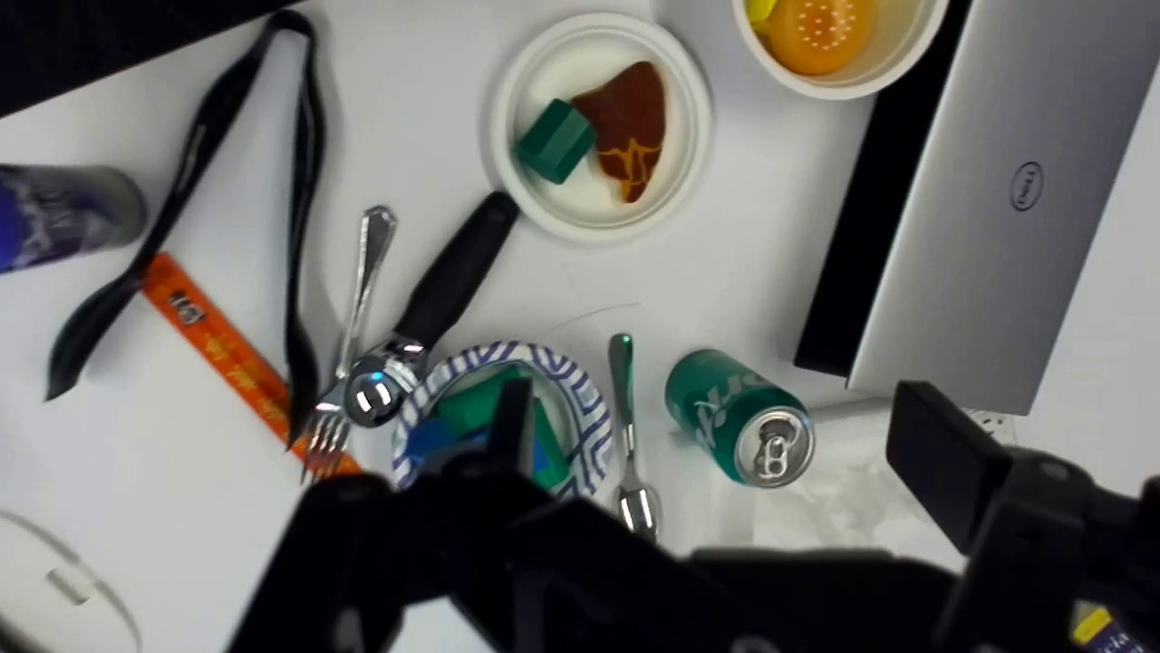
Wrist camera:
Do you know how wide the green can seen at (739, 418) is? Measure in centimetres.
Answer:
roughly 6.1 centimetres
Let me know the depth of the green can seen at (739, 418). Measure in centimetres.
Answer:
About 40.2 centimetres from the camera.
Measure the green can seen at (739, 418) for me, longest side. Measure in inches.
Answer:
About 4.7 inches.
